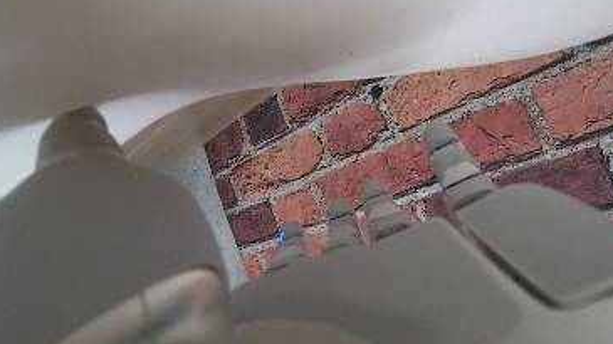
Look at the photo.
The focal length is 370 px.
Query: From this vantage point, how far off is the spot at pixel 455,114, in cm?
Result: Looks like 44.3cm.
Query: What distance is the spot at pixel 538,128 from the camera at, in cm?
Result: Estimated at 40.4cm.
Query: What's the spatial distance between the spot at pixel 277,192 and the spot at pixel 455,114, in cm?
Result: They're about 29.0cm apart.
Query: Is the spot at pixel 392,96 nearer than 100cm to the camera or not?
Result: Yes.
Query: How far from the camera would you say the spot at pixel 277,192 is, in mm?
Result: The depth is 611mm.
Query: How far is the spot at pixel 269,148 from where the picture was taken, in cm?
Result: Looks like 60.1cm.
